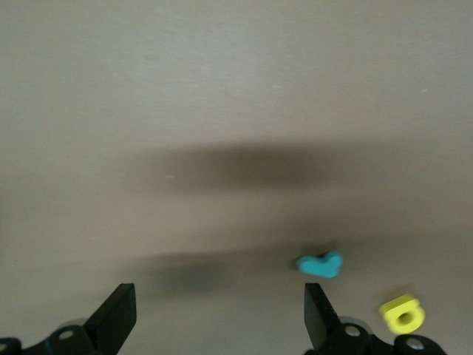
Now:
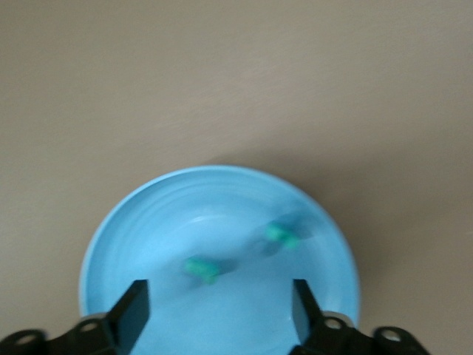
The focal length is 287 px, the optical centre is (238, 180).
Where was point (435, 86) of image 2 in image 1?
[80, 58]
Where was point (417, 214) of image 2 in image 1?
[35, 198]
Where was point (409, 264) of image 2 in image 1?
[19, 248]
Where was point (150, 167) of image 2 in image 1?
out of view
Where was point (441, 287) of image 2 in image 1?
[50, 282]
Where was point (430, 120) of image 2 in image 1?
[67, 97]
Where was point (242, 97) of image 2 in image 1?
out of view
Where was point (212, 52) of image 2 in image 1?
out of view
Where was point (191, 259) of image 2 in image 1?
out of view
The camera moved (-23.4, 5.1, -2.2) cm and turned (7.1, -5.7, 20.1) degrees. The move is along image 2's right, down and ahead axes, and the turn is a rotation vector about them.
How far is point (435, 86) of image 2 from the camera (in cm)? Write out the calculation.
Same point in image 1: (80, 58)
Lens distortion: small
With the camera's turn undone = (80, 58) rotated by (-7.1, 5.7, -20.1) degrees = (96, 153)
Shift in x = 96 - 435 = -339 px
Pixels from centre = 96 - 238 = -142 px
Depth = (focal length × move right - pixels from centre × move ahead) / shift = (287 × (-23.4) - (-142) × (-2.2)) / (-339) = (-6715.8 - 312.4) / (-339) = -7028.2 / (-339) = 20.7 cm
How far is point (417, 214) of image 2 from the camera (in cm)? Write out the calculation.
Same point in image 1: (35, 198)
Lens distortion: small
With the camera's turn undone = (35, 198) rotated by (-7.1, 5.7, -20.1) degrees = (93, 294)
Shift in x = 93 - 417 = -324 px
Pixels from centre = 93 - 238 = -145 px
Depth = (focal length × move right - pixels from centre × move ahead) / shift = (287 × (-23.4) - (-145) × (-2.2)) / (-324) = (-6715.8 - 319) / (-324) = -7034.8 / (-324) = 21.7 cm
